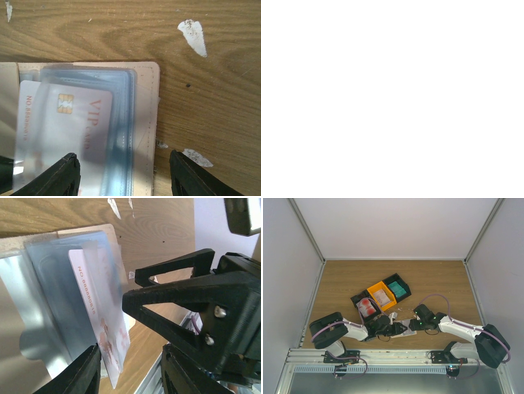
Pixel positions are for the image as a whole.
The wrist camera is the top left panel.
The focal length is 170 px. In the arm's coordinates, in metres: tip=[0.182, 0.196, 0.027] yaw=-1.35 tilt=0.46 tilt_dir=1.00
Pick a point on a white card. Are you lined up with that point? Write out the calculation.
White card: pixel (67, 125)
Where the gripper would land: (130, 154)
Error right in the picture ≈ -0.037 m
Error up in the picture ≈ 0.019 m
Picture right, in the arm's axes = (cos(yaw), sin(yaw)) = (cos(-1.35), sin(-1.35)) = (0.219, -0.976)
Picture up, in the arm's axes = (-sin(yaw), cos(yaw)) = (0.976, 0.219)
Move = error right · picture right + error up · picture up = -0.037 · (0.219, -0.976) + 0.019 · (0.976, 0.219) = (0.010, 0.040) m
Goal = tip + move = (0.182, 0.196) + (0.010, 0.040) = (0.192, 0.236) m
Length of the move = √(0.010² + 0.040²) = 0.041 m
Lined up (within 0.02 m)? 0.041 ≥ 0.02, so no
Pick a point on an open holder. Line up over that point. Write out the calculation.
Open holder: pixel (147, 129)
Where the gripper would land: (130, 154)
Error right in the picture ≈ 0.010 m
Error up in the picture ≈ 0.016 m
Picture right, in the arm's axes = (cos(yaw), sin(yaw)) = (cos(-1.35), sin(-1.35)) = (0.219, -0.976)
Picture up, in the arm's axes = (-sin(yaw), cos(yaw)) = (0.976, 0.219)
Move = error right · picture right + error up · picture up = 0.010 · (0.219, -0.976) + 0.016 · (0.976, 0.219) = (0.018, -0.006) m
Goal = tip + move = (0.182, 0.196) + (0.018, -0.006) = (0.200, 0.190) m
Length of the move = √(0.018² + (-0.006)²) = 0.019 m
Already lined up (within 0.02 m)? 0.019 < 0.02, so yes
